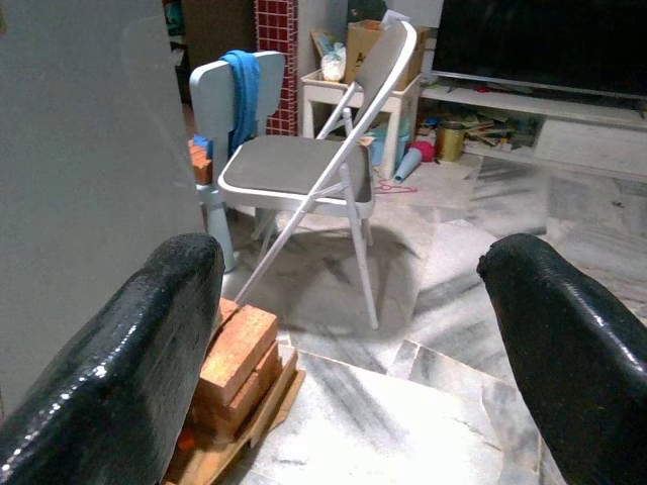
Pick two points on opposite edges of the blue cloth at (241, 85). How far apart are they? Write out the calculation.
Real size ≈ 24.0 cm
Opposite edges: (238, 50), (246, 140)
Size in pixels = √((246 - 238)² + (140 - 50)²) = 90 px
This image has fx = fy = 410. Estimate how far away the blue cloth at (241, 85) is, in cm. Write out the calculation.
Distance from the camera = focal length × real size / size in pixels = 410 × 24.0 / 90 = 109.3 cm
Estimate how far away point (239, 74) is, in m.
1.077
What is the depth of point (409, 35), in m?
0.800
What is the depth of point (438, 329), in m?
1.142
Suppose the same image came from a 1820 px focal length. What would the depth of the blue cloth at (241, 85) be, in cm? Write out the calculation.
Distance from the camera = focal length × real size / size in pixels = 1820 × 24.0 / 90 = 485.3 cm
